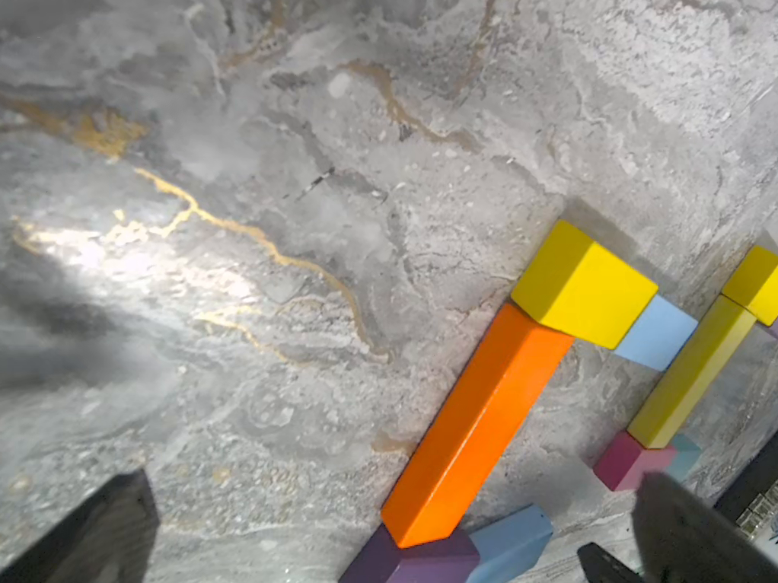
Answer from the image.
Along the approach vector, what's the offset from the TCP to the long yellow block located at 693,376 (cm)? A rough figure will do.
Roughly 15 centimetres.

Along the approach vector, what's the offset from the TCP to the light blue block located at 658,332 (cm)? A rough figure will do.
Roughly 11 centimetres.

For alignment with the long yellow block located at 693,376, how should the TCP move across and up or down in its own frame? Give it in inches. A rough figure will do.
Go 6 inches right and 4 inches down.

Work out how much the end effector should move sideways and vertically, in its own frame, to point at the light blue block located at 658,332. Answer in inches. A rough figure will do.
Go 4 inches right and 2 inches down.

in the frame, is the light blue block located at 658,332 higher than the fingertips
Yes.

